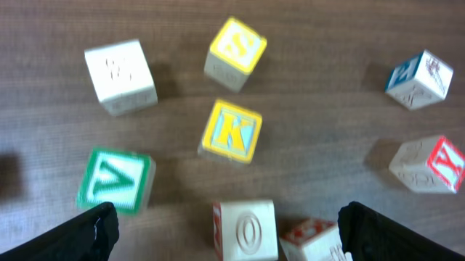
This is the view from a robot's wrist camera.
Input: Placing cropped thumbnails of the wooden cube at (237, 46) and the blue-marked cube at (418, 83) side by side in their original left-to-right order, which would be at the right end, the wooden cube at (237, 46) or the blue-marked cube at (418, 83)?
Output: The blue-marked cube
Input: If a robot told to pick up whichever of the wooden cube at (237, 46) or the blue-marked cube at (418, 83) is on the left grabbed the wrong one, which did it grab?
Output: The blue-marked cube
